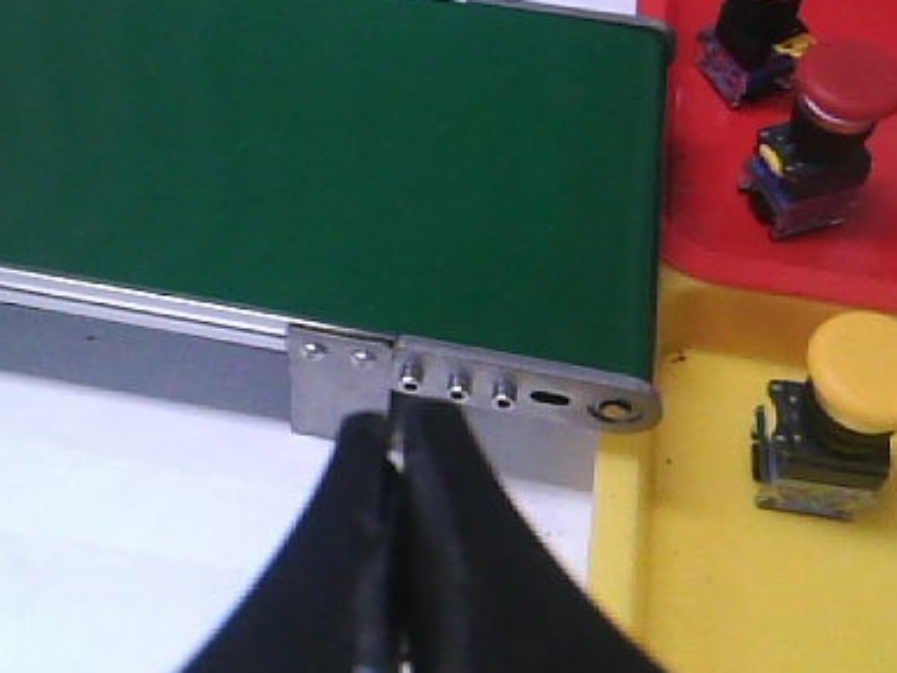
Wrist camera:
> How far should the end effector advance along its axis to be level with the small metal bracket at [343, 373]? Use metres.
0.217
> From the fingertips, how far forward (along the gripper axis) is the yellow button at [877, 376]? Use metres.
0.194
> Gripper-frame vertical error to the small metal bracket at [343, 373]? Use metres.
down: 0.110
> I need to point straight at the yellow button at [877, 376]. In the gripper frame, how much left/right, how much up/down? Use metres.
right: 0.135, down: 0.096
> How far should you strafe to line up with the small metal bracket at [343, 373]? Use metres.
left: 0.019
